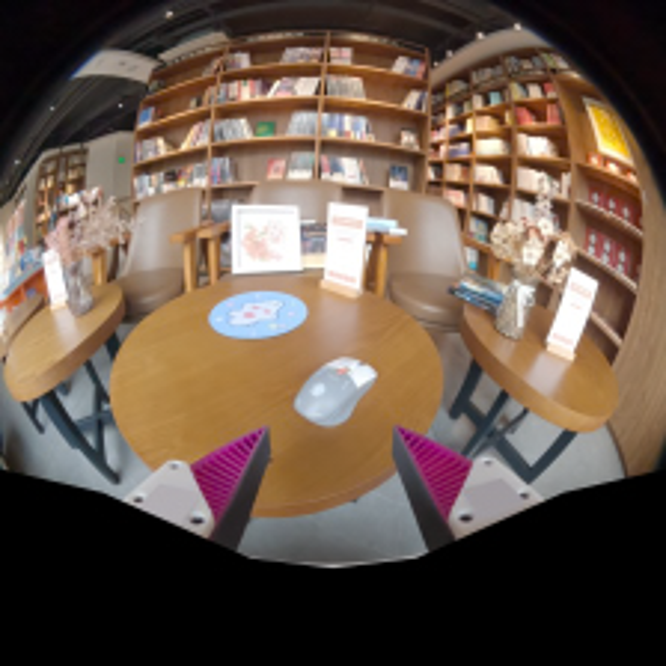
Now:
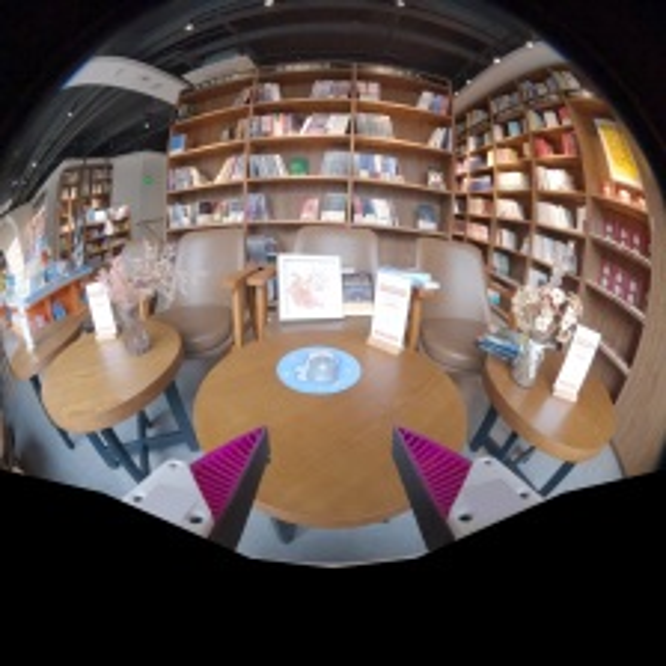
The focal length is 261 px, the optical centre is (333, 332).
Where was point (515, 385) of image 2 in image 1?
[501, 336]
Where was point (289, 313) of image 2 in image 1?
[242, 266]
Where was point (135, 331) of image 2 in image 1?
[77, 290]
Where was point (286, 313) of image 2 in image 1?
[239, 266]
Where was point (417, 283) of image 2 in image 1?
[382, 229]
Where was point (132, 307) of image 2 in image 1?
[75, 265]
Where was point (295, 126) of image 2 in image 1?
[263, 90]
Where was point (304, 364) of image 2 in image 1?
[242, 308]
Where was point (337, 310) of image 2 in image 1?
[295, 262]
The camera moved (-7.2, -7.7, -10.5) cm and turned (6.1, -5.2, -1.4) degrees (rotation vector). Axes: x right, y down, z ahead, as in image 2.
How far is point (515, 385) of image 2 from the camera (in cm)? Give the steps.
Match in image 1: (501, 336)
Lens distortion: too large to triangulate
Estimated depth ≈ 58.5 cm
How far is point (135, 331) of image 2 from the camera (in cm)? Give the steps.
Match in image 1: (77, 290)
Lens distortion: too large to triangulate
Estimated depth ≈ 58.8 cm
